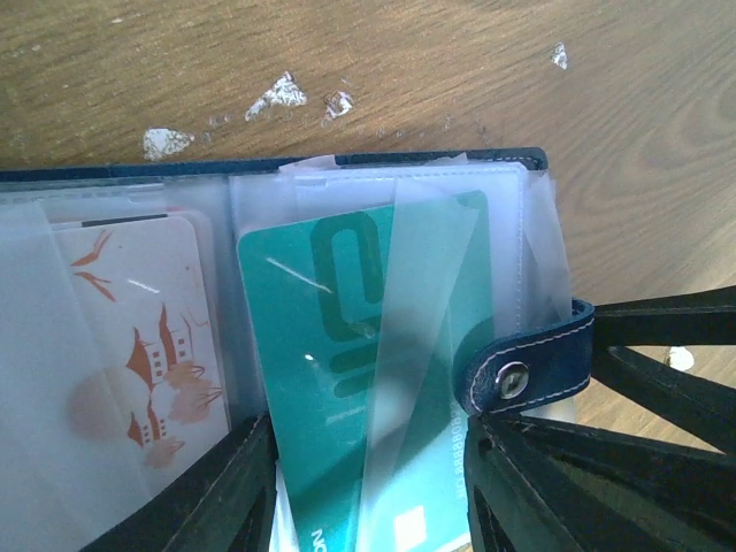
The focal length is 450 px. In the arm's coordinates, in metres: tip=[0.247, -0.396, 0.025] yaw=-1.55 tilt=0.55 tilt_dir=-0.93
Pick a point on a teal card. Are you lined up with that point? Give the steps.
Teal card: at (313, 273)
Going straight down, the gripper lands at: (368, 440)
Gap right in the image ≈ -0.012 m
Gap up in the image ≈ 0.037 m
Image right, in the arm's axes = (cos(yaw), sin(yaw)) = (cos(-1.55), sin(-1.55)) = (0.021, -1.000)
Image up, in the arm's axes = (-sin(yaw), cos(yaw)) = (1.000, 0.021)
Move = gap right × image right + gap up × image up = -0.012 × (0.021, -1.000) + 0.037 × (1.000, 0.021) = (0.037, 0.013) m
Target = tip + move = (0.247, -0.396) + (0.037, 0.013) = (0.284, -0.383) m
Length of the move = √(0.037² + 0.013²) = 0.039 m
Lined up (within 0.02 m)? 0.039 ≥ 0.02, so no
